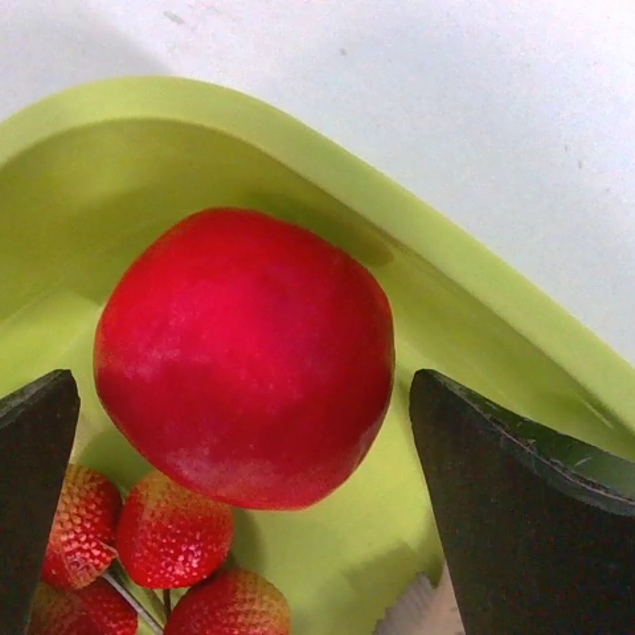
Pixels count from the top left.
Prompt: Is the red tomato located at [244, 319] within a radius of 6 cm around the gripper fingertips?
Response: Yes

